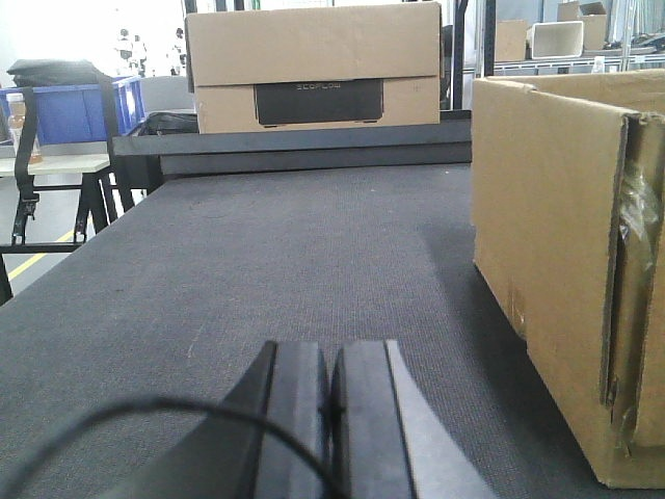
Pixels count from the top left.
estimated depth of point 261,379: 91 mm
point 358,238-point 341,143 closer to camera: point 358,238
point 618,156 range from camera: 221 mm
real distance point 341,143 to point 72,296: 606 mm
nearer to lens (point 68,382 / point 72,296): point 68,382
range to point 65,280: 588 mm
